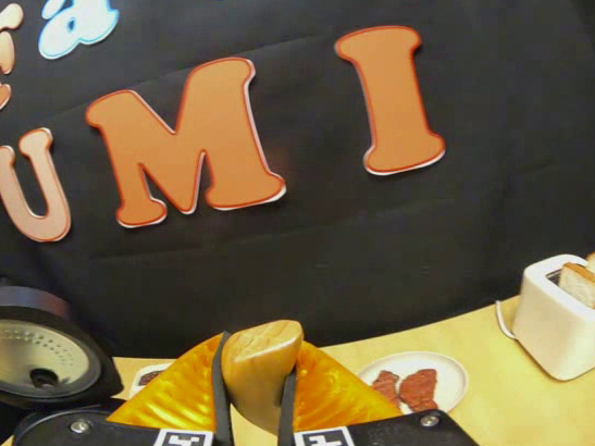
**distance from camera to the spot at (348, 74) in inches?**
Roughly 22.8 inches

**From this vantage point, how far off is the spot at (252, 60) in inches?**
Roughly 22.5 inches

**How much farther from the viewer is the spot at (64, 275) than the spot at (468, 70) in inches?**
Roughly 8.0 inches

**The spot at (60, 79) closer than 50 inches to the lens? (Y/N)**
Y

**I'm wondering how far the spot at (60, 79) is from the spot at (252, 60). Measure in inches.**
Roughly 17.7 inches

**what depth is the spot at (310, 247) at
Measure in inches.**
Roughly 27.1 inches

